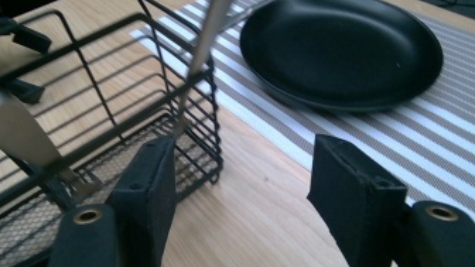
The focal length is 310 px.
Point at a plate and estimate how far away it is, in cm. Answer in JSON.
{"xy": [345, 45], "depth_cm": 35.5}
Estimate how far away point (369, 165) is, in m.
0.078
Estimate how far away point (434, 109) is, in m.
0.301
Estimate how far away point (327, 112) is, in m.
0.306
